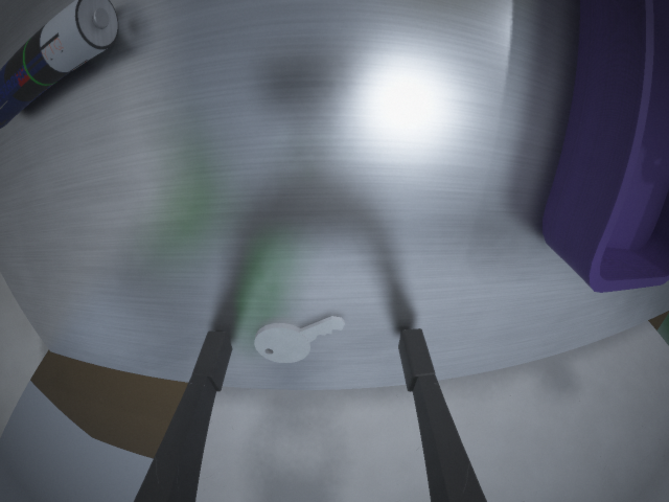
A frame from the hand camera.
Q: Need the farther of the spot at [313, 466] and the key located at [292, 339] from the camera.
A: the spot at [313, 466]
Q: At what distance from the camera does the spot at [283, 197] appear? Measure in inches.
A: 3.4in
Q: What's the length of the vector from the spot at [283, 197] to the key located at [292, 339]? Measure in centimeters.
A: 6.3cm
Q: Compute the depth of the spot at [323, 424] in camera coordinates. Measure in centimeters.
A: 38.6cm
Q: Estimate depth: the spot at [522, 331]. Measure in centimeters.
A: 13.2cm
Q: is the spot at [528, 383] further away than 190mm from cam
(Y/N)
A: Y
